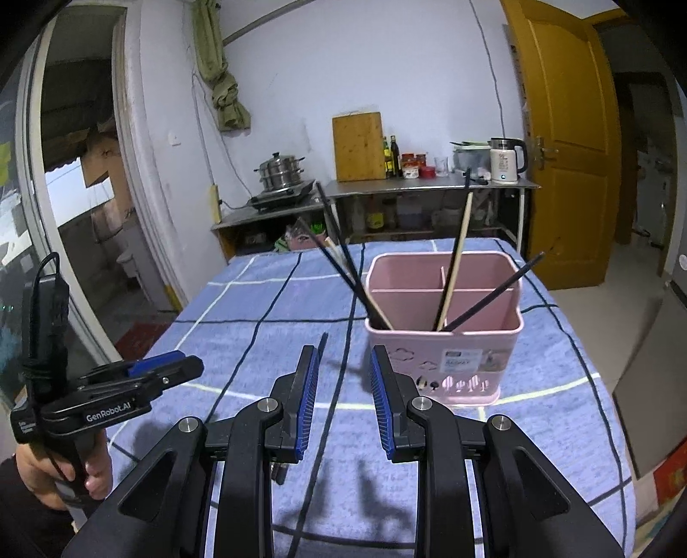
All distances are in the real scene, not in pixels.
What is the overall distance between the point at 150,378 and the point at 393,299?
224mm

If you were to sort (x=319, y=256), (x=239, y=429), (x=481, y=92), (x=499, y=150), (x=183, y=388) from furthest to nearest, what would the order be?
(x=481, y=92), (x=499, y=150), (x=319, y=256), (x=183, y=388), (x=239, y=429)

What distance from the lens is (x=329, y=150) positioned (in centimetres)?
154.3

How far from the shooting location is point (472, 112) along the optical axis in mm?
1221

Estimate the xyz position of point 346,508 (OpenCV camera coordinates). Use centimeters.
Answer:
(0.5, 19.8, 17.8)

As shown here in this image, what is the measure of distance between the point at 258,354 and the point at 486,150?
1.46 meters

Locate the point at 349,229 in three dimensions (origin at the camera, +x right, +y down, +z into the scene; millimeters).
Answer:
(51, -364, 1601)

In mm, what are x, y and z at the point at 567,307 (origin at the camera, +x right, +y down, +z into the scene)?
(1409, 117, 1191)

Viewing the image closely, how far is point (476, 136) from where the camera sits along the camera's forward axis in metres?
1.30

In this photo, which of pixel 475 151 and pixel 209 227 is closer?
pixel 475 151

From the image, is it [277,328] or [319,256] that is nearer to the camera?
[277,328]

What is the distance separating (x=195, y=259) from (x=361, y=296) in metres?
1.37

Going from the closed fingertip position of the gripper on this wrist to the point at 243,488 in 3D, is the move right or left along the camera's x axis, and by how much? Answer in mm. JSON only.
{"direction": "left", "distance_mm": 24}

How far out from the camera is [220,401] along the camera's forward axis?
313 millimetres

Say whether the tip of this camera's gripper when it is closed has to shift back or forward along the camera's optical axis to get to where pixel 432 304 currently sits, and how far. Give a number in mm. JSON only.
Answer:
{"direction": "forward", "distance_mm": 119}

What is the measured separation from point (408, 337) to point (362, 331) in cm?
17.2

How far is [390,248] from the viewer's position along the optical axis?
1.982ft

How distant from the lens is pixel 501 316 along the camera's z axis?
0.23 m

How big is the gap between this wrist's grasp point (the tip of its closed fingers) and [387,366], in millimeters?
34

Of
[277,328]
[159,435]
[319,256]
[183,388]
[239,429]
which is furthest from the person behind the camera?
[319,256]

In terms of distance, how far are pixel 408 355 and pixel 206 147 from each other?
1.67 m

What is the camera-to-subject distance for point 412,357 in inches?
9.20

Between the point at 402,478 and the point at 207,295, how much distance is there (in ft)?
1.86

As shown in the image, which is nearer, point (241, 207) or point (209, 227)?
point (209, 227)

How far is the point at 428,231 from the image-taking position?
151.0 cm

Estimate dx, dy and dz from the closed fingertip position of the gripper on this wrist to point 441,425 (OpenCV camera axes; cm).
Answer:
(2.8, 0.3, -6.3)

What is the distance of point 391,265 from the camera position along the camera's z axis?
290 millimetres
